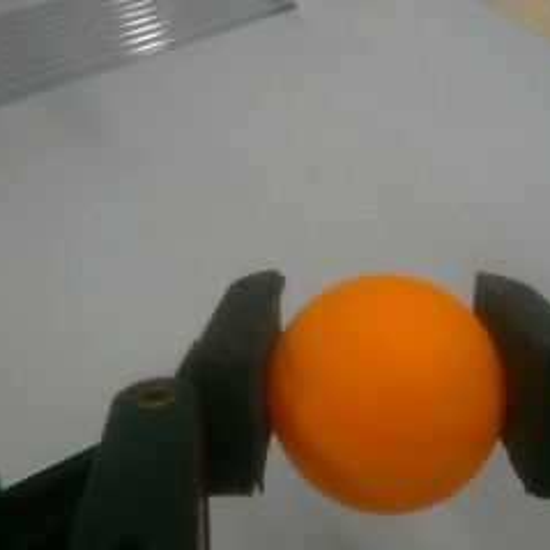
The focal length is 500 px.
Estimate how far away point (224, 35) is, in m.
0.311
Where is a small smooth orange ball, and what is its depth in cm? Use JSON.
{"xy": [387, 383], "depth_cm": 7.3}
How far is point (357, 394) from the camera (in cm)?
7.3
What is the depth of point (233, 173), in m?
0.242
